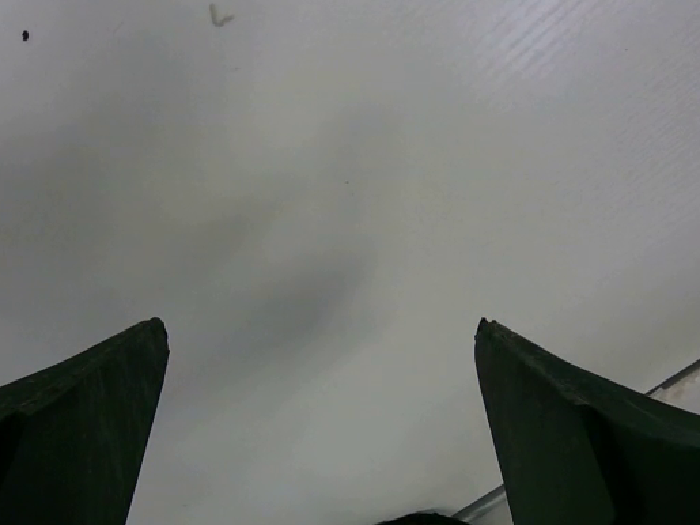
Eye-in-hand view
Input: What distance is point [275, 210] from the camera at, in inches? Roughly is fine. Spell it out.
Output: Eight inches
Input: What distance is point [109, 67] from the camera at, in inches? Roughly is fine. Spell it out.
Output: Seven inches
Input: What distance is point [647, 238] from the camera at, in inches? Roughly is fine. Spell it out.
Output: Ten inches
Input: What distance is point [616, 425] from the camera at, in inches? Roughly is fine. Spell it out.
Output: Three inches
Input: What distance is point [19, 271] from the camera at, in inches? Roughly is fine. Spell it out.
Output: Eight inches
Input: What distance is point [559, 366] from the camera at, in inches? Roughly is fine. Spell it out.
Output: Four inches
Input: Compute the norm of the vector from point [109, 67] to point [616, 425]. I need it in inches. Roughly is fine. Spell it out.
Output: Seven inches
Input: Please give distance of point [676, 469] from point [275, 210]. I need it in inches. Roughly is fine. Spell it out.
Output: Seven inches
